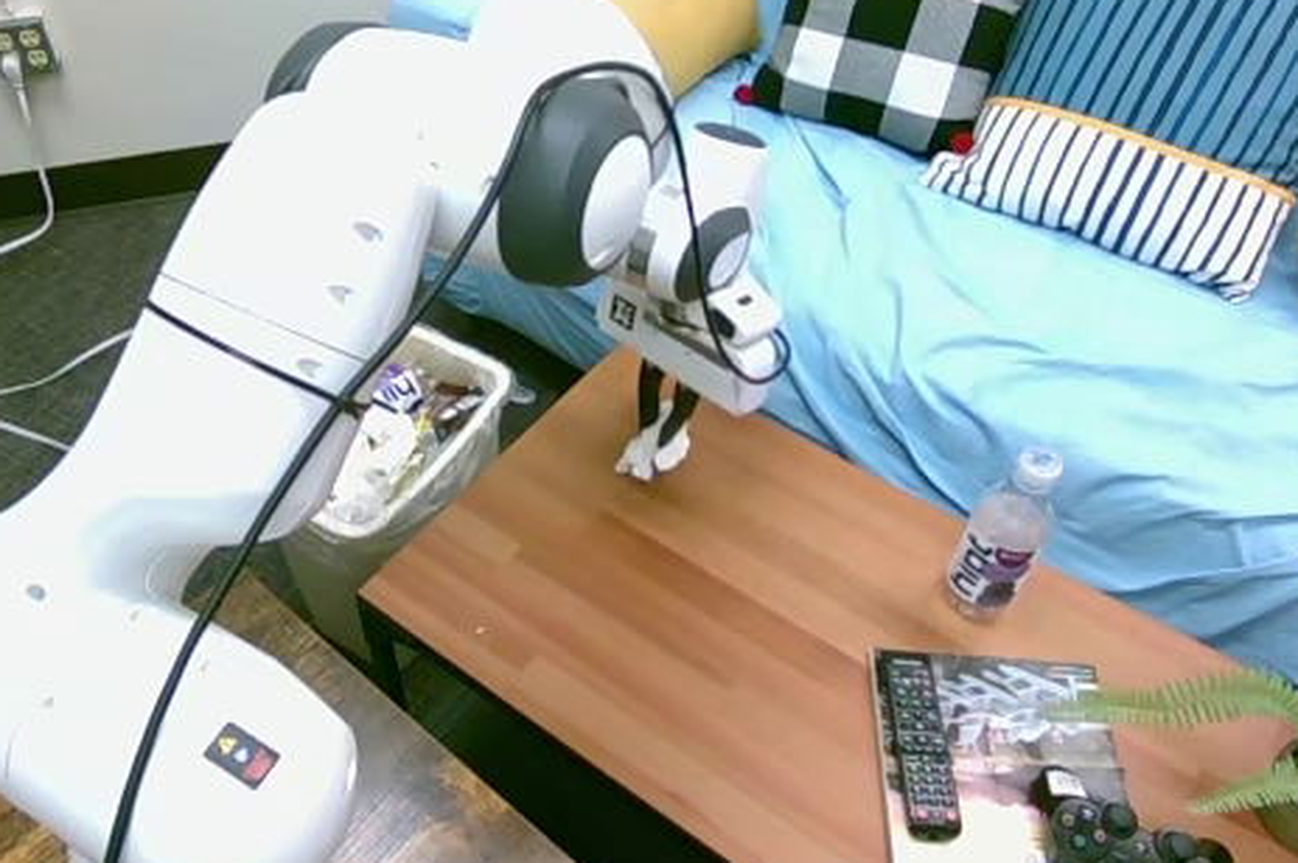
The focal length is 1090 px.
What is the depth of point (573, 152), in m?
0.51
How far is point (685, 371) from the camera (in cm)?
107.8
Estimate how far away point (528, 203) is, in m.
0.52
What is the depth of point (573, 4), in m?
0.60
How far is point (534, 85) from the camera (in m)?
0.54
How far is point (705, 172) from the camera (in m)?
0.93
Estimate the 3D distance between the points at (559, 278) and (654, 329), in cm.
56.2
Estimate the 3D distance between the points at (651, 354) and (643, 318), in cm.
3.8
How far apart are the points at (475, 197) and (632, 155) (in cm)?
7.9
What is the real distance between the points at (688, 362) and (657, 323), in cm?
5.2
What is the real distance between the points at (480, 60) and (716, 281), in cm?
42.6
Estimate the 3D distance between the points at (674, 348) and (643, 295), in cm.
6.2
